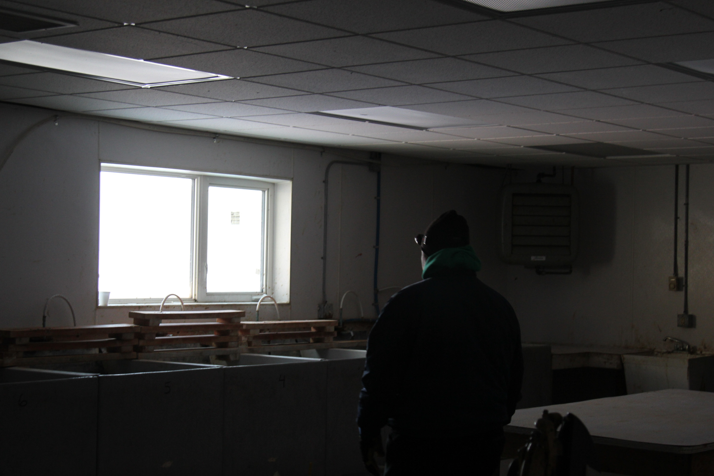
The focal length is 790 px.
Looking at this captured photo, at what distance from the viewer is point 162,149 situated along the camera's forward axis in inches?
246

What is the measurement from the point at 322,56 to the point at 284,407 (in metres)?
2.42

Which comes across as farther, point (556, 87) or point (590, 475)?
point (556, 87)

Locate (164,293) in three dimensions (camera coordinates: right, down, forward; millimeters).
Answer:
(-1584, 453, 6497)

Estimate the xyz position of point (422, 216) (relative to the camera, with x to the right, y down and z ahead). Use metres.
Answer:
(0.68, -0.23, 8.31)

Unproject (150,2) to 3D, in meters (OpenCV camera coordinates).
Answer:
(-0.81, -0.92, 3.10)

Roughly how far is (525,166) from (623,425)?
5780 mm

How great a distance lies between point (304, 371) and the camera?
5355 millimetres

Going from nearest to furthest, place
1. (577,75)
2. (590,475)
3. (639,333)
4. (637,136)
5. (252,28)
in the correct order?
(590,475)
(252,28)
(577,75)
(637,136)
(639,333)

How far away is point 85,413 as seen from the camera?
415 cm

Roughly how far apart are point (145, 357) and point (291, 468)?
126 centimetres

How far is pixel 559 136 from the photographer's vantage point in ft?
21.3

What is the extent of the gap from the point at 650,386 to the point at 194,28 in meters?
6.07

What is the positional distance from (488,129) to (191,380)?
9.91ft

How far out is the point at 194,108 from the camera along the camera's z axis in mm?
5394

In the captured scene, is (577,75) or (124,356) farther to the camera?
(124,356)

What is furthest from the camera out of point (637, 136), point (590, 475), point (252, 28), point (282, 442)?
point (637, 136)

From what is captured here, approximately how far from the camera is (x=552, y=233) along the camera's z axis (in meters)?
8.41

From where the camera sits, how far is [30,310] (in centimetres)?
553

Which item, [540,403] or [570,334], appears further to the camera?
[570,334]

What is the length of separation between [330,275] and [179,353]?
85.3 inches

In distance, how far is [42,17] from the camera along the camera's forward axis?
3306 mm

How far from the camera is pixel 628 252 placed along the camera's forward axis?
856cm
